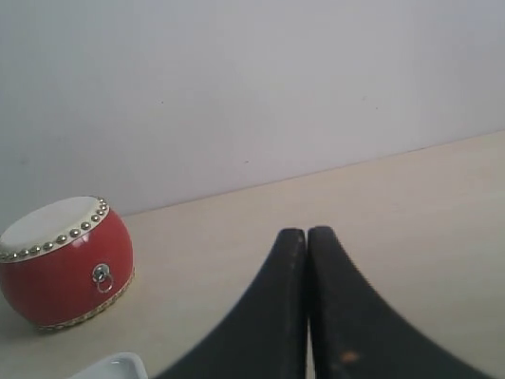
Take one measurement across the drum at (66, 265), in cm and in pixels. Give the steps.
Physical span ≈ 13.9 cm
Edges: (39, 209), (92, 316)
Span in pixels = √((92 − 39)² + (316 − 209)²) = 119 px
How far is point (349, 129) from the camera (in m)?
0.687
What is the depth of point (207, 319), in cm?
46.0
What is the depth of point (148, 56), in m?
0.637
